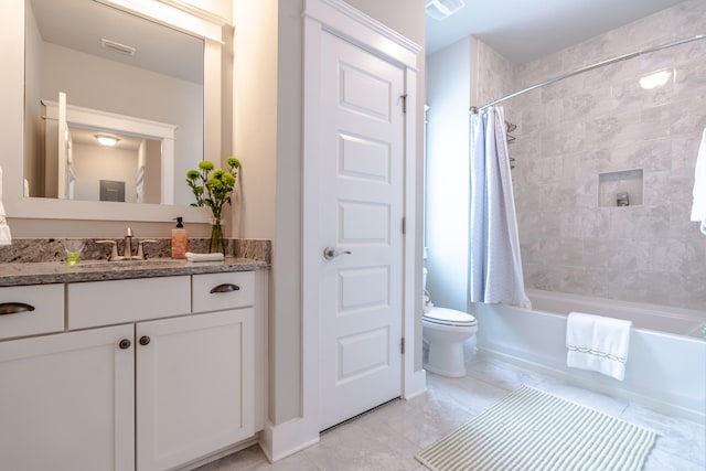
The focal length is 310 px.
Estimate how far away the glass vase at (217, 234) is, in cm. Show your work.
Edge pixels: (219, 219), (215, 253)
Actual size ≈ 18.1 cm
Size in the image = √((219 − 215)² + (253 − 219)²) = 34 px
Depth = focal length × actual size / size in the image = 310 × 18.1 / 34 = 165.0 cm
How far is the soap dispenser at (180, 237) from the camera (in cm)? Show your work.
Edge pixels: (179, 216), (179, 258)
Actual size ≈ 21.8 cm
Size in the image = 258 − 216 = 42 px
Depth = focal length × actual size / size in the image = 310 × 21.8 / 42 = 160.9 cm
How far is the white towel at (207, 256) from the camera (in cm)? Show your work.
Edge pixels: (185, 256), (224, 258)
Actual size ≈ 18.0 cm
Size in the image = √((224 − 185)² + (258 − 256)²) = 39 px
Depth = focal length × actual size / size in the image = 310 × 18.0 / 39 = 143.1 cm
